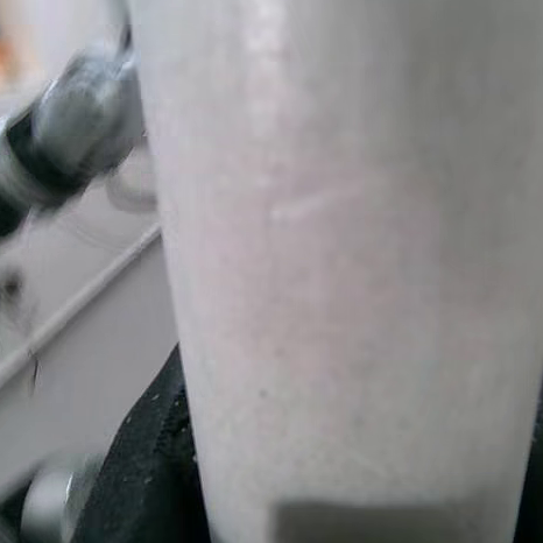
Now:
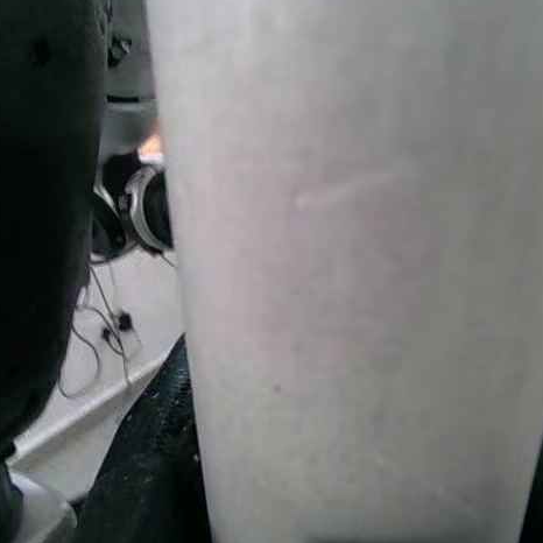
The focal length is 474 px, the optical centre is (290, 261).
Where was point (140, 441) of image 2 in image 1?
on the gripper
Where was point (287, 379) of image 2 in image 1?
moved
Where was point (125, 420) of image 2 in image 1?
on the gripper
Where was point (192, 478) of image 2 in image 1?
on the gripper
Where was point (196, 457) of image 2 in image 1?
on the gripper
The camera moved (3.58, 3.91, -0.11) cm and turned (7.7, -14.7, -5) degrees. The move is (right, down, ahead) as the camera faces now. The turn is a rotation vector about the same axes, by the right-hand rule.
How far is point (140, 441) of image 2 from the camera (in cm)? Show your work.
Same point in image 1: it moves with the camera, so can't triangulate
Depth ~ 6.3 cm
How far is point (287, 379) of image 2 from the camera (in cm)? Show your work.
Same point in image 1: it moved, so can't triangulate
Depth ~ 5.1 cm
